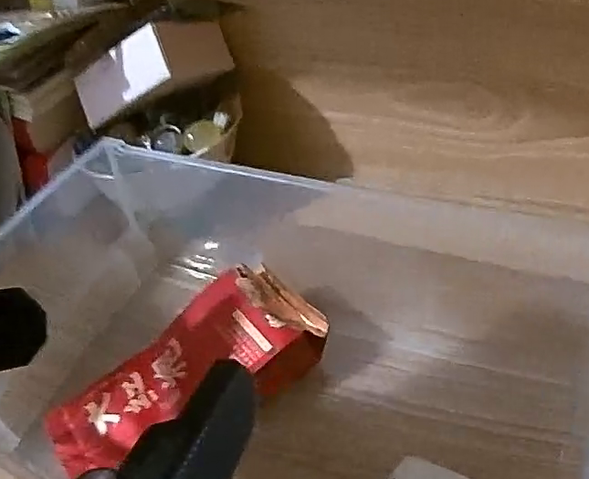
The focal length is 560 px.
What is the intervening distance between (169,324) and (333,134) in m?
0.158

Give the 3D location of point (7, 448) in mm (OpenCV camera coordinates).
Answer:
(-142, 97, 233)

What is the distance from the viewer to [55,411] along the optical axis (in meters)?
0.239

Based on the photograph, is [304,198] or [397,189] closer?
[304,198]

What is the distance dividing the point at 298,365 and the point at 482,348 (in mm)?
84

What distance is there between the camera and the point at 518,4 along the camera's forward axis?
10.09 inches

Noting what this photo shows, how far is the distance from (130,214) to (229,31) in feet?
0.430

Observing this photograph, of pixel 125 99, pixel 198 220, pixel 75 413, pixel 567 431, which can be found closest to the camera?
pixel 567 431

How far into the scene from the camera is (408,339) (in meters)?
0.257

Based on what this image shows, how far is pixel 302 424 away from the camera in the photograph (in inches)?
9.12

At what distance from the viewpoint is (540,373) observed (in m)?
0.229

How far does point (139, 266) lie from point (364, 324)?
0.131m

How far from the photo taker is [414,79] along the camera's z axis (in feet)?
1.015

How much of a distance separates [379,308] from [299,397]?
0.057 meters

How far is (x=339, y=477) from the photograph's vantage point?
0.210m

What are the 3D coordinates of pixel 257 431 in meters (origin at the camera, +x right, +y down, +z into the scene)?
(-0.018, 0.081, 0.232)

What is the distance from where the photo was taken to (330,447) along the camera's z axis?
0.221m

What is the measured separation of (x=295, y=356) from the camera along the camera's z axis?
236 millimetres

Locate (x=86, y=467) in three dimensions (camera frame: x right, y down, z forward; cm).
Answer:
(-9.4, 9.6, 21.8)

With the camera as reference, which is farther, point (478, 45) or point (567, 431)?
point (478, 45)

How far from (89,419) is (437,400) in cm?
15.5

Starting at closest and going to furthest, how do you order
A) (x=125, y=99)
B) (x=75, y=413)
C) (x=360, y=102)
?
1. (x=75, y=413)
2. (x=125, y=99)
3. (x=360, y=102)

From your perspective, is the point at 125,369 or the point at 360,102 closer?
the point at 125,369
